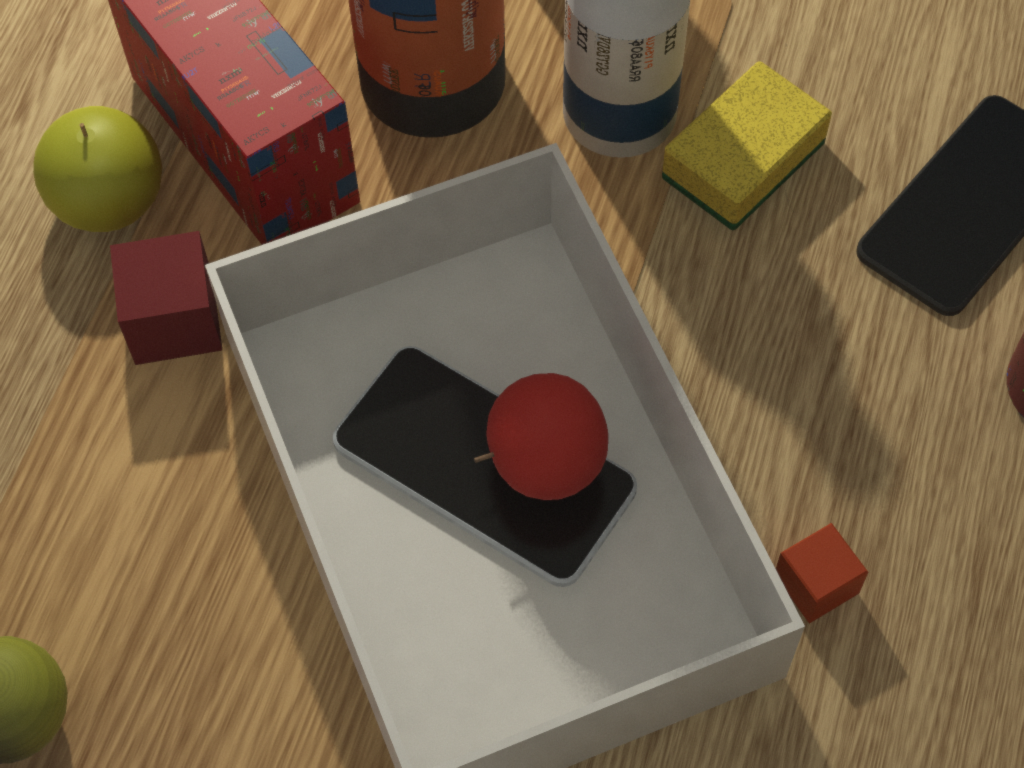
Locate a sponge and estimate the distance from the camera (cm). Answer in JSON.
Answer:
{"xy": [746, 145], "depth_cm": 105.4}

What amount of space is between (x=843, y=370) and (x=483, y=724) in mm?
283

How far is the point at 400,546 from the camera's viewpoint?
0.973 meters

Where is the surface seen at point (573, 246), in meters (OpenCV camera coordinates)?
(0.034, -0.077, 1.032)

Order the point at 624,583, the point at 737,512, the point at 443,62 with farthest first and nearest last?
the point at 443,62
the point at 624,583
the point at 737,512

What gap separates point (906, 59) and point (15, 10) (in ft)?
1.799

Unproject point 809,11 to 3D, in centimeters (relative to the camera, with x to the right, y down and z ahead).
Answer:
(18.3, -22.9, 113.9)

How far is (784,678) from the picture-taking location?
3.090 ft

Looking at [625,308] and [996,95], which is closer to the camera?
[625,308]

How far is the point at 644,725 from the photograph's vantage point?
0.911m

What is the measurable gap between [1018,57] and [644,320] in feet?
1.104

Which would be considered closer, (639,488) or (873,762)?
(873,762)

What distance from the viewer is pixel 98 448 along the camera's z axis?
100.4cm

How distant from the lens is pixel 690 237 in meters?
1.064

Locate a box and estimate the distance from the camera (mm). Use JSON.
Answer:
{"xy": [244, 108], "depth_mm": 987}

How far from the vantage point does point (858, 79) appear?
1115mm

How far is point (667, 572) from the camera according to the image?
3.163ft

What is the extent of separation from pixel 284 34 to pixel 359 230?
118mm

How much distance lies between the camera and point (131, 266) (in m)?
1.000
